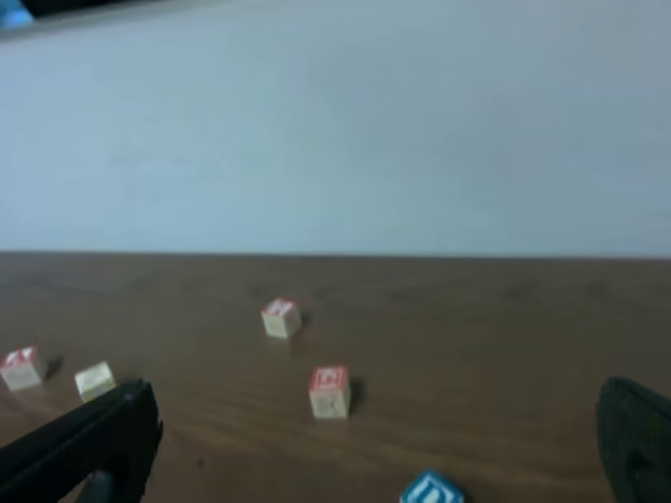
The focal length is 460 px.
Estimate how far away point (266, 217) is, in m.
0.728
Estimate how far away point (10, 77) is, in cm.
75.4
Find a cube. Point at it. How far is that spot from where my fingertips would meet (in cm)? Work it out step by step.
Where the fingertips would meet: at (369, 416), depth ≈ 9.5 cm
Cube: at (20, 366), depth ≈ 46.4 cm
Forward = object depth - fingertip depth = 46.4 - 9.5 = 36.9 cm
Right of the fingertips ≈ -36.2 cm
Down from the fingertips ≈ 8.7 cm
Total distance = sqrt(forward^2 + right^2 + down^2) = sqrt(36.9^2 + (-36.2)^2 + 8.7^2) = 52.4 cm
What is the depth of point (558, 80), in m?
0.539
